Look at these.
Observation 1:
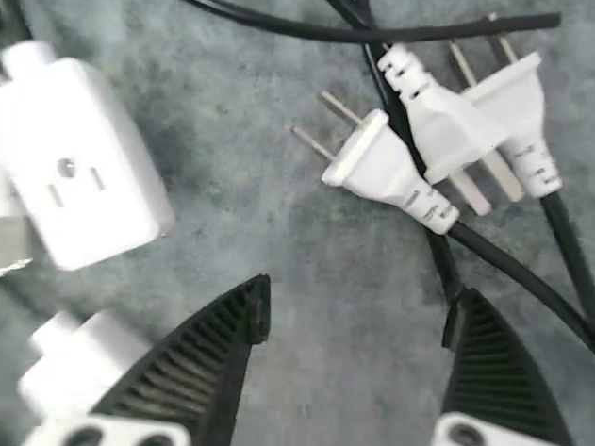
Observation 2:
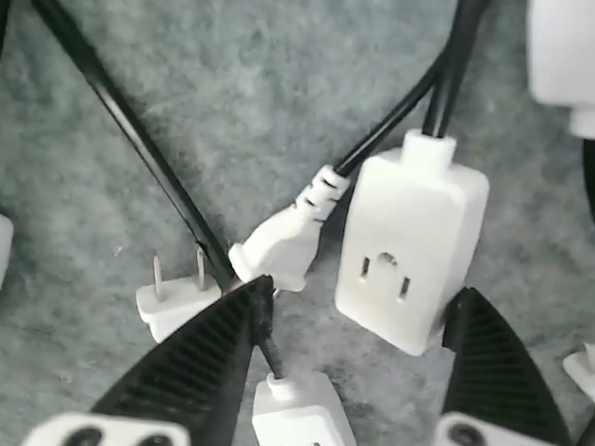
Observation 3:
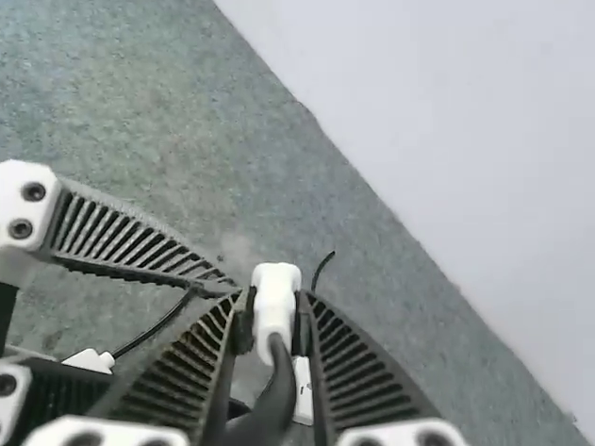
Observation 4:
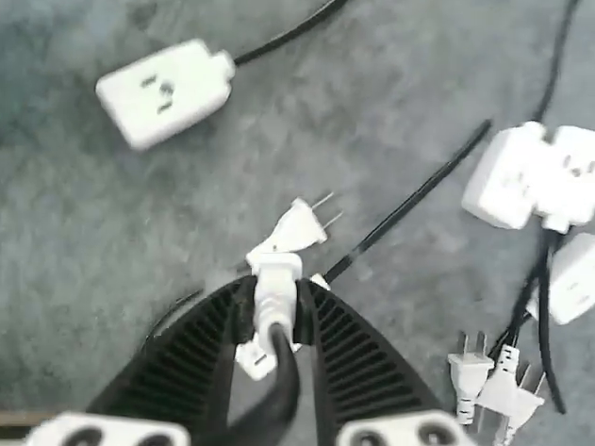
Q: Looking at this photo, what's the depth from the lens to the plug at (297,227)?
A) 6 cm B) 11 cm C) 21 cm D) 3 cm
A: C
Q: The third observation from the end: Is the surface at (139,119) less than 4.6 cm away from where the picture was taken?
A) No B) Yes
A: A
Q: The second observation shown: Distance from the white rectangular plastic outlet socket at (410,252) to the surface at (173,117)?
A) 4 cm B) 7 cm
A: B
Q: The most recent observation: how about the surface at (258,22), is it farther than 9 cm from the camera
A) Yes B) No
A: A
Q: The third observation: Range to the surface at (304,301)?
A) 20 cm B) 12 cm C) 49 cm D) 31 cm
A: B
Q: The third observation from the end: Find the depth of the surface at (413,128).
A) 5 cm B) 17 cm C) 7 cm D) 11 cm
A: D
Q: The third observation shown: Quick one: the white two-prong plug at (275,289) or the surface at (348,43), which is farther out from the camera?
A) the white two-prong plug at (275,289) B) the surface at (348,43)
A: B
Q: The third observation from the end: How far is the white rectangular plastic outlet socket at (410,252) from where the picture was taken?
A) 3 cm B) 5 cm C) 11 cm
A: C
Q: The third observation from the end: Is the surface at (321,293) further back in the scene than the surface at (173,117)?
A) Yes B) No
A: A
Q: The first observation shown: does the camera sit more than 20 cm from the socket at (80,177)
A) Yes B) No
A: B
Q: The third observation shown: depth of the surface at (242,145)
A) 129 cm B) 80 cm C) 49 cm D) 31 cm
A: C
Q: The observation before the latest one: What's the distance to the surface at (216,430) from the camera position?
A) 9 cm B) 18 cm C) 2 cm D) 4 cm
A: A
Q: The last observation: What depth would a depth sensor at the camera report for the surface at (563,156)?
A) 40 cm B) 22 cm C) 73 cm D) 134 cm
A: B
